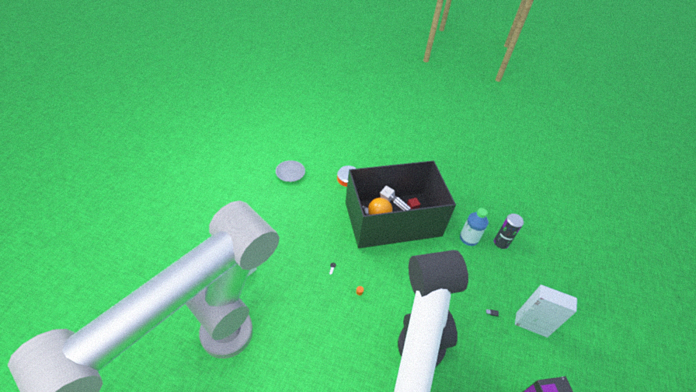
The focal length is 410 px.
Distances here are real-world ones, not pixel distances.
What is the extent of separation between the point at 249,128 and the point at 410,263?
1.00m

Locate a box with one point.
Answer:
[545,311]

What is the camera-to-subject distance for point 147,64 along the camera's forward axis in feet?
6.36

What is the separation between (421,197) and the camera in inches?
59.33

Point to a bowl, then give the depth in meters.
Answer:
(290, 170), 1.547 meters

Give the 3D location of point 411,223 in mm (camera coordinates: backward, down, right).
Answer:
(-1299, 88, 201)

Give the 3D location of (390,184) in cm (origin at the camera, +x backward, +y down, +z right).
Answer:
(-144.1, -4.0, 14.9)

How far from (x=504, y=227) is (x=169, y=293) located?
1.01 metres

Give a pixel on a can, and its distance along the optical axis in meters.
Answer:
(508, 231), 1.313 meters

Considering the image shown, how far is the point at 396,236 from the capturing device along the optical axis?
1.34 metres

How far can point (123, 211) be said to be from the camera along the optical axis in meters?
1.37

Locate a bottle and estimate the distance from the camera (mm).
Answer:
(474,227), 1314 mm

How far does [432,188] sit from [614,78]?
4.823 ft

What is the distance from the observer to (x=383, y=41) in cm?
225.0

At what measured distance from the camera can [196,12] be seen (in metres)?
2.31

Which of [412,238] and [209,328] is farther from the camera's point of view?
[412,238]

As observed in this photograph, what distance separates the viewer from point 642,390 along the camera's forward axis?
1109mm

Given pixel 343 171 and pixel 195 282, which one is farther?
pixel 343 171

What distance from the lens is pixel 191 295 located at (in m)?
0.82

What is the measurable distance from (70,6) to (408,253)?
2.31m

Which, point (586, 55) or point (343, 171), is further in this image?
point (586, 55)
